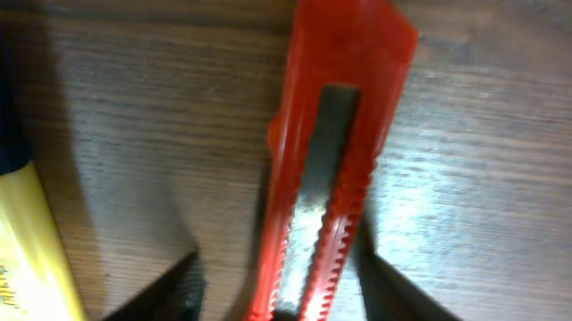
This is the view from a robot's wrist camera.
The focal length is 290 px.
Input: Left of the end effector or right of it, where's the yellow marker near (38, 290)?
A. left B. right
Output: A
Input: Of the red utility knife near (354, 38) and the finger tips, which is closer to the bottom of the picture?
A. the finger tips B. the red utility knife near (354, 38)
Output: A
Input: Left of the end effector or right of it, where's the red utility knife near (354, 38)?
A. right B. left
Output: A
